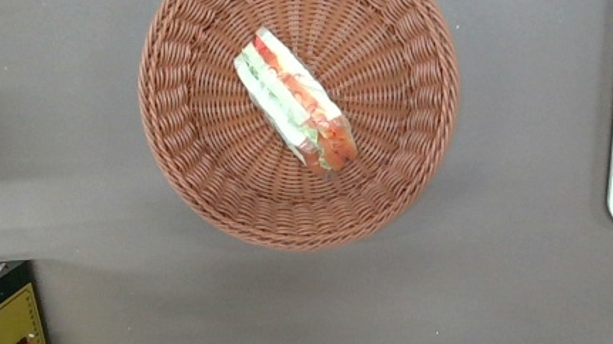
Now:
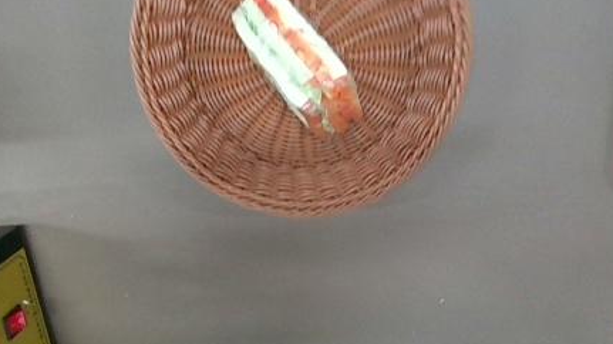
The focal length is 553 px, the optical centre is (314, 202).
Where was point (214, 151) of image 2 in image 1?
[216, 188]
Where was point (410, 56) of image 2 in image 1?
[401, 98]
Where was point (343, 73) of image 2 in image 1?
[338, 114]
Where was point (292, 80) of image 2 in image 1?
[290, 121]
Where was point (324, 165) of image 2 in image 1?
[322, 201]
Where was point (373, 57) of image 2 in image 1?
[367, 99]
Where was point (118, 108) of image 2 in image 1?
[125, 148]
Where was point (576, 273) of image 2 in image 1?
[567, 305]
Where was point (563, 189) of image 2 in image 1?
[552, 223]
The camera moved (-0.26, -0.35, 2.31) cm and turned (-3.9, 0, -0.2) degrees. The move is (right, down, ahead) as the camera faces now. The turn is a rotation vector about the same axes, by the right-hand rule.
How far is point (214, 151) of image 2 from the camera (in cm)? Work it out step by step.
In image 1: (216, 188)
Lens distortion: small
With the camera's turn undone = (216, 188) rotated by (3.9, 0, 0.2) degrees = (216, 150)
Disparity in x = 216 - 214 = 2 px, too small to triangulate
Depth by eye ≈ 52.7 cm
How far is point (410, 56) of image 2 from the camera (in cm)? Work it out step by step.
In image 1: (401, 98)
Lens distortion: small
With the camera's turn undone = (401, 98) rotated by (3.9, 0, 0.2) degrees = (403, 59)
Disparity in x = 403 - 410 = -7 px, too small to triangulate
Depth by eye ≈ 51.6 cm
